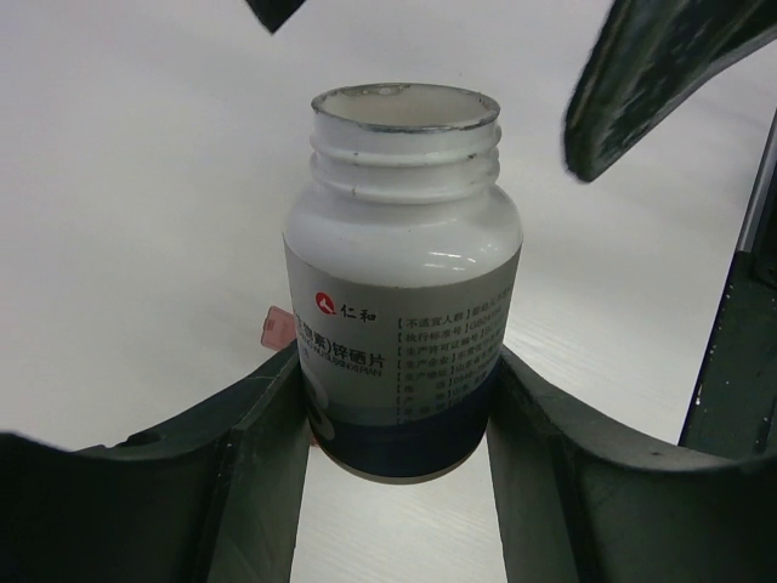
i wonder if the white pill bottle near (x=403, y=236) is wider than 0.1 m no
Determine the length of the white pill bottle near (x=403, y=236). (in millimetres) roughly 88 mm
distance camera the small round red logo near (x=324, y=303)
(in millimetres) roughly 88 mm
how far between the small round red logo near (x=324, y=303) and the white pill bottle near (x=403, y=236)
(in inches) roughly 0.8 in
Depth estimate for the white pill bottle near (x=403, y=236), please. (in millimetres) roughly 80 mm
